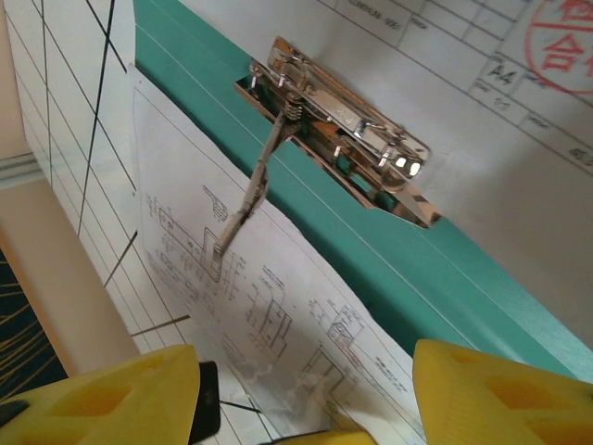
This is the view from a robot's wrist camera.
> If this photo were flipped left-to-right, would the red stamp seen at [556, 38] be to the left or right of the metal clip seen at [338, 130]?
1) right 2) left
2) left
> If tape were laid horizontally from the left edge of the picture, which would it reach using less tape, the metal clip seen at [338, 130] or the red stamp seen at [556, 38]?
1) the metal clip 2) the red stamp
1) the metal clip
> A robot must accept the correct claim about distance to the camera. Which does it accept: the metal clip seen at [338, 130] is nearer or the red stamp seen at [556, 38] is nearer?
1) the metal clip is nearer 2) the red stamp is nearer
2) the red stamp is nearer
